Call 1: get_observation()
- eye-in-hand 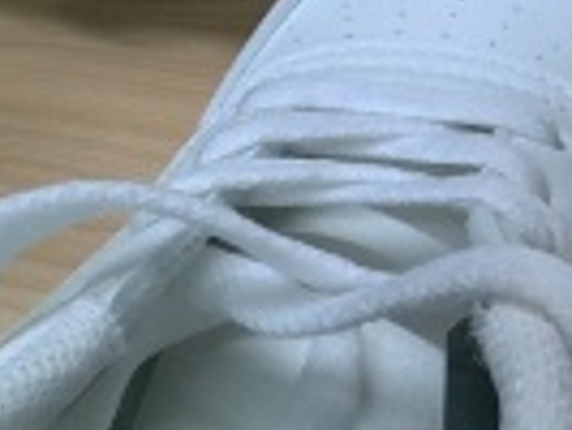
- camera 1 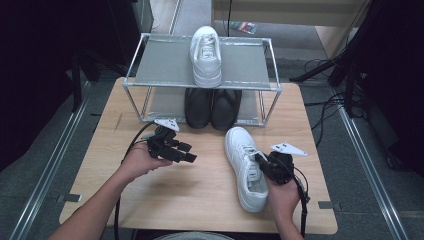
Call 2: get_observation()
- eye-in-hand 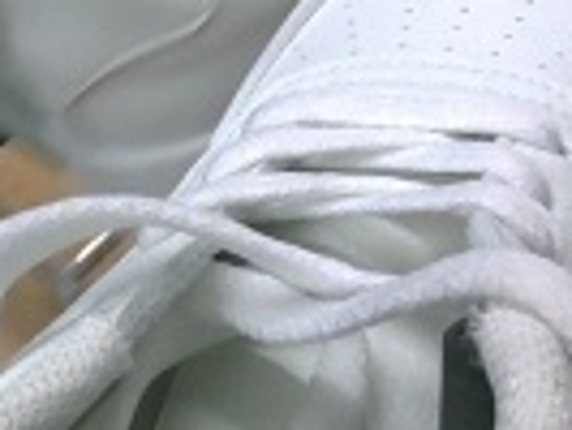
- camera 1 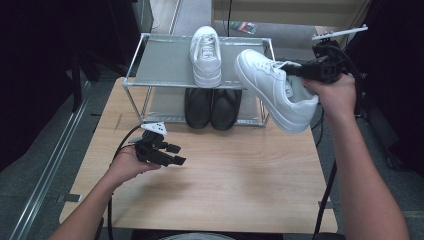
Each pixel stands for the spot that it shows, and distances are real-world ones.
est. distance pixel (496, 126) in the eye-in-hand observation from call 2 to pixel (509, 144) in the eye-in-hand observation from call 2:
0.5 cm
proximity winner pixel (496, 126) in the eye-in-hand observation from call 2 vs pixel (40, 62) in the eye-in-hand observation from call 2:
pixel (496, 126) in the eye-in-hand observation from call 2
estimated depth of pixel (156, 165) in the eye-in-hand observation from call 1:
26.5 cm
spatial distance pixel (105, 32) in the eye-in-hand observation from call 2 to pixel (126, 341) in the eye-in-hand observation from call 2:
15.6 cm
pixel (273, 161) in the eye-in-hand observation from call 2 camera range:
13.8 cm
